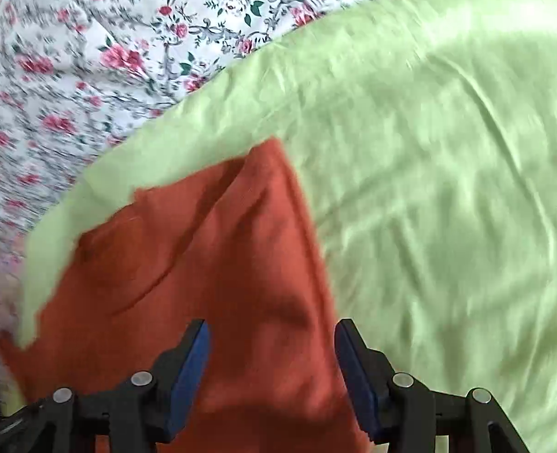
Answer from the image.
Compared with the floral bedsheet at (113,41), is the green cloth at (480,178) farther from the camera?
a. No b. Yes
a.
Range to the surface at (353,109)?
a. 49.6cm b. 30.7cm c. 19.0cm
c.
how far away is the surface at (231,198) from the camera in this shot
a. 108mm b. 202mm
b.
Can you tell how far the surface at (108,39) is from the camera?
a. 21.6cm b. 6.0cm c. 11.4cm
a.
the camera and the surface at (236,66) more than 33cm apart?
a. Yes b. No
b.
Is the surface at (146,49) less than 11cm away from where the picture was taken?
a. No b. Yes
a.
